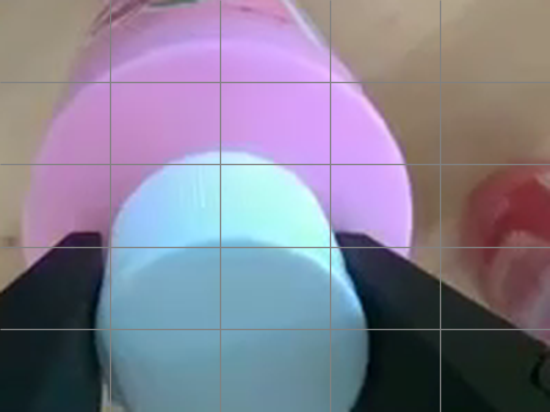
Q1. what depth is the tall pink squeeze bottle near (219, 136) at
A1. about 10.6 cm

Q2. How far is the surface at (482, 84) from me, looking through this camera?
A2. about 27.2 cm

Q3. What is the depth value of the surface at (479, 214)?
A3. about 27.4 cm

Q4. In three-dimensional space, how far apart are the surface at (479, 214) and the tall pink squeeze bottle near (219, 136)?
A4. about 18.0 cm

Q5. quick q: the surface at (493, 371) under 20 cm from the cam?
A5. yes

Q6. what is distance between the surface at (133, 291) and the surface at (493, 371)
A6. about 3.2 cm

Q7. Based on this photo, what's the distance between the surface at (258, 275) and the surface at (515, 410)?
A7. about 2.6 cm

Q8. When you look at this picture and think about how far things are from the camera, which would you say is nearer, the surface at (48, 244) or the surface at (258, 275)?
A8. the surface at (258, 275)

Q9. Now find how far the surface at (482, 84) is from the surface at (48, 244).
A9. about 19.0 cm

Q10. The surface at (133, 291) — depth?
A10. about 8.5 cm

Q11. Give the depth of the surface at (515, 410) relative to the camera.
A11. about 7.0 cm

